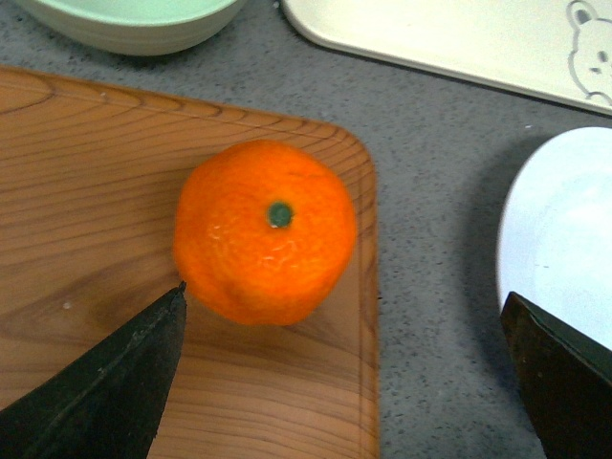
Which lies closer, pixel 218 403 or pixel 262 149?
pixel 262 149

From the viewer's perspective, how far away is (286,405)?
18.8cm

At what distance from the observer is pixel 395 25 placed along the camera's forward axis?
0.271 meters

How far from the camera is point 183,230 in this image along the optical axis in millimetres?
135

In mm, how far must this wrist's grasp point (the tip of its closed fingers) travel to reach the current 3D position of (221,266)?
47

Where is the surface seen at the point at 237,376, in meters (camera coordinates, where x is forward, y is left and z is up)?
(0.183, 0.033, -0.068)

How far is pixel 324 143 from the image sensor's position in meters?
0.225

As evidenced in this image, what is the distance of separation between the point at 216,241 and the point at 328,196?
4.3 centimetres

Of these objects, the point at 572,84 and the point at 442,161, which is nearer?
the point at 442,161

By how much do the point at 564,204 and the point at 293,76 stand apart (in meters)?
0.206

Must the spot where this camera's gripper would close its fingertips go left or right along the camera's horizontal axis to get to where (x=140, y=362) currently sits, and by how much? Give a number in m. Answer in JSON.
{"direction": "left", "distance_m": 0.044}

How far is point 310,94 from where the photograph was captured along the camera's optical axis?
9.39 inches

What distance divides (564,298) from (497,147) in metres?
0.116

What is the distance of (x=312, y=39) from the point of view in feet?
0.789

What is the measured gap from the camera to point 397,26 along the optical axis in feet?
0.889

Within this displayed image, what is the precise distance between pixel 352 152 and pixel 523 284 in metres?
0.127

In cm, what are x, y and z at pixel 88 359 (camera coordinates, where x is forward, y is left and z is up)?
(7.2, 4.1, -2.4)

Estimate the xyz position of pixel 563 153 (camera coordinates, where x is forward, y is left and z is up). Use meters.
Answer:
(0.253, -0.172, 0.055)

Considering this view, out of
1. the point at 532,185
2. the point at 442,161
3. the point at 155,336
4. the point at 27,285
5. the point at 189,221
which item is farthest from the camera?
the point at 442,161

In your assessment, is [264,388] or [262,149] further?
[264,388]

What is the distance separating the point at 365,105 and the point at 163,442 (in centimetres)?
22.1

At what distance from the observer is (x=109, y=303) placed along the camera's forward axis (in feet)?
0.565

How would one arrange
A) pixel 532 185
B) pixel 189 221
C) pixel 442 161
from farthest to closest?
pixel 442 161, pixel 532 185, pixel 189 221

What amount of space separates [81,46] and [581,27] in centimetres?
40.3

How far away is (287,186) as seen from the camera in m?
0.135

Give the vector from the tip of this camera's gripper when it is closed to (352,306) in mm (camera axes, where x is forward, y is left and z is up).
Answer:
(108, -15, -21)

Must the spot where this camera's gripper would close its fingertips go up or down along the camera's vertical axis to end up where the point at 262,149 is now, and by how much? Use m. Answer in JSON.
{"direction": "up", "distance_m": 0.050}
